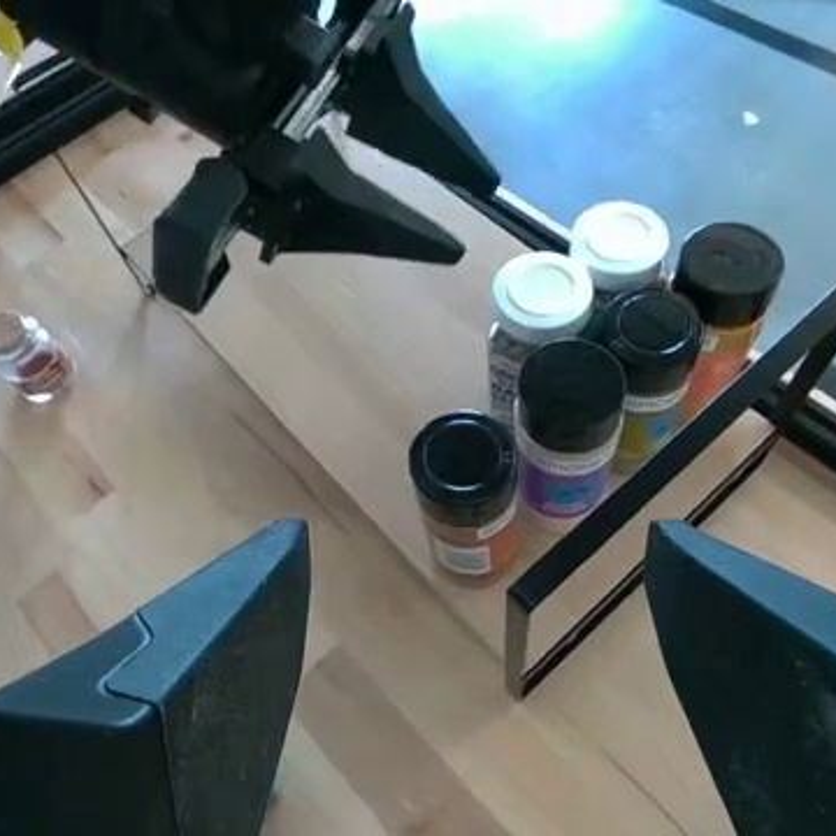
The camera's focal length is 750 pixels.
To line up with the gripper, the white-lidded jar located at (544, 286) should be shifted sideways, as seen in the image, to the left.
To get to the spot where the white-lidded jar located at (544, 286) is, the black-lidded jar located at (646, 333) should go, by the camera's axes, 4 cm to the left, 2 cm up and 2 cm forward.
